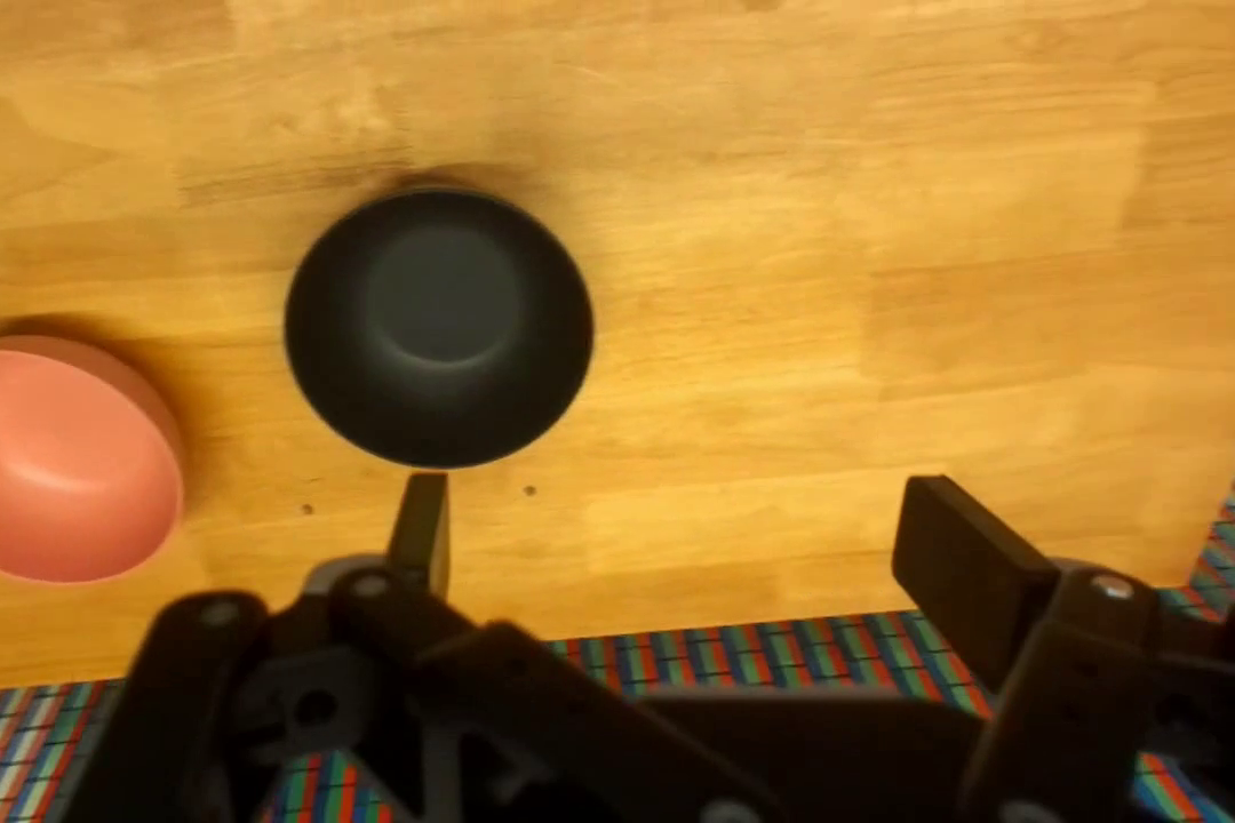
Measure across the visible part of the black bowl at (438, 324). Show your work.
Actual size ≈ 17.5 cm
Opposite edges: (285, 328), (592, 328)
Apparent size = 592 - 285 = 307 px
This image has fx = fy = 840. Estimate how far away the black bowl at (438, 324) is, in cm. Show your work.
Distance from the camera = focal length * actual size / apparent size = 840 * 17.5 / 307 = 47.9 cm
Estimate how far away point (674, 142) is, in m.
0.48
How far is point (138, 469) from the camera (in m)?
0.57
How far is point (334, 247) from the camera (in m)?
0.47
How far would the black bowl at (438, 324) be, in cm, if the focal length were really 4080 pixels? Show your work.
Distance from the camera = focal length * actual size / apparent size = 4080 * 17.5 / 307 = 232.6 cm
